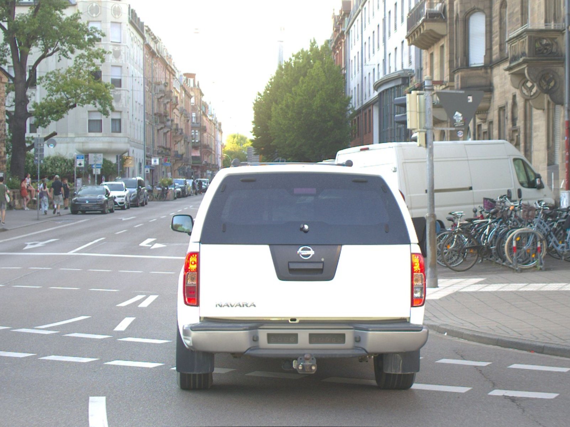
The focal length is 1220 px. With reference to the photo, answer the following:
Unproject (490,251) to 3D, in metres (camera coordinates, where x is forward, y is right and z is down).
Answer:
(21.74, 3.65, 0.67)

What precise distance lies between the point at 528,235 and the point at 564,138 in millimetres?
15495

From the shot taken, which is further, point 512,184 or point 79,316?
point 512,184

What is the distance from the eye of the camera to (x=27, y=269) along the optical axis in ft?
75.9

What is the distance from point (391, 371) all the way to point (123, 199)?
55.5 m

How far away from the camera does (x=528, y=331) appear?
13.2 metres

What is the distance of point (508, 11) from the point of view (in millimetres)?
43009

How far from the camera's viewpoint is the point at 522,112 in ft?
135

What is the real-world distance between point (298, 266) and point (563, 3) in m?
29.4

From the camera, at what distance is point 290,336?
830cm

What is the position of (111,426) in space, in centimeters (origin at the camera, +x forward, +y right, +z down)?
(811, -115, 141)

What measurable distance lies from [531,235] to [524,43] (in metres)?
15.9

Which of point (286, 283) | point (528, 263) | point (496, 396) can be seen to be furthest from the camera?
point (528, 263)

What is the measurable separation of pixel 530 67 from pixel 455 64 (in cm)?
1771

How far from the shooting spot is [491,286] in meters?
18.3

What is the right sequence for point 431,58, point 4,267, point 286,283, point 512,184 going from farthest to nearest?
1. point 431,58
2. point 512,184
3. point 4,267
4. point 286,283

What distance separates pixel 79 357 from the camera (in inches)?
446

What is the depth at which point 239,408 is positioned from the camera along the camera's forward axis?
342 inches

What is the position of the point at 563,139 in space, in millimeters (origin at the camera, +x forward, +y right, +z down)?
(35878, 8185, -2171)

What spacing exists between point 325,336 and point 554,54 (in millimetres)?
27028

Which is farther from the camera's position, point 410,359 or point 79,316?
point 79,316

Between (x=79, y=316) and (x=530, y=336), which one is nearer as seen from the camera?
(x=530, y=336)

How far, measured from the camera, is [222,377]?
29.4ft
